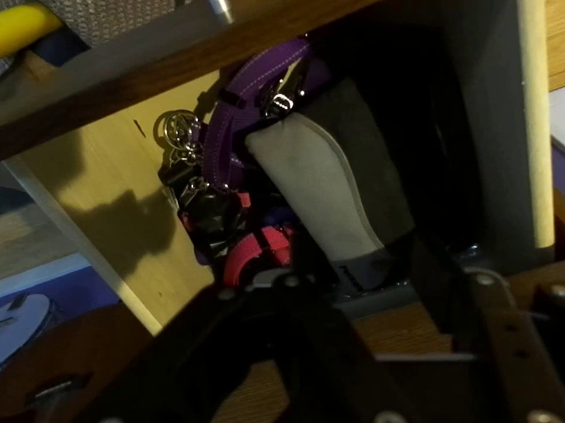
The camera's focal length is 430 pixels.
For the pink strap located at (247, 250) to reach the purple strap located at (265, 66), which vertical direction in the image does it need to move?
up

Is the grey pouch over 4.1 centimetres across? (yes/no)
yes

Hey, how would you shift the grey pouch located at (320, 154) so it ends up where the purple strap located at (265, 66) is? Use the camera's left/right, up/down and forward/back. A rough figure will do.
left by 4 centimetres, up by 7 centimetres, back by 0 centimetres

